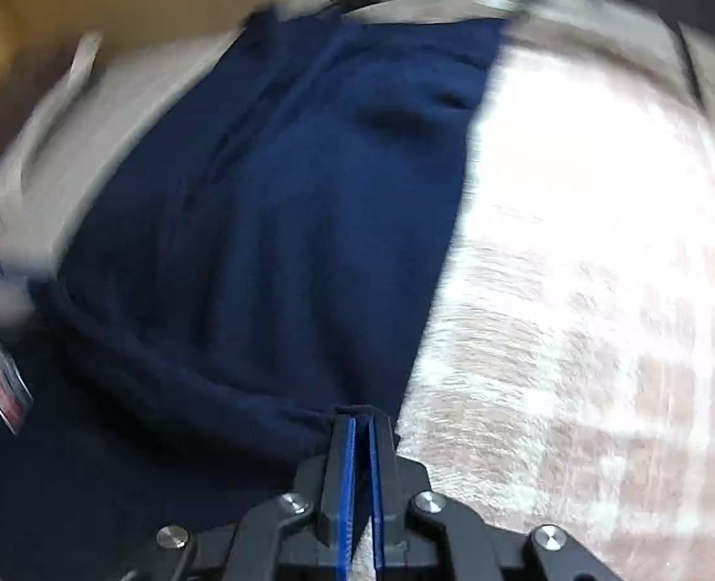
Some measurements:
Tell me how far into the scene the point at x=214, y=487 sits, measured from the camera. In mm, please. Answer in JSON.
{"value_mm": 123}
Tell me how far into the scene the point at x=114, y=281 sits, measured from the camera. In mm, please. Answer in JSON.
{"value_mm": 174}
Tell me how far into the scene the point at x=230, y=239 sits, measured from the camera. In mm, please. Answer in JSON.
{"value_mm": 170}
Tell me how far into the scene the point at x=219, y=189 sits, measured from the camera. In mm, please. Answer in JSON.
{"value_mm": 187}
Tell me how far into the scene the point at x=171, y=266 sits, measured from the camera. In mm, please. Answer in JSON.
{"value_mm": 170}
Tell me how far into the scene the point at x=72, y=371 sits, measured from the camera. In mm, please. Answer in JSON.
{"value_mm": 155}
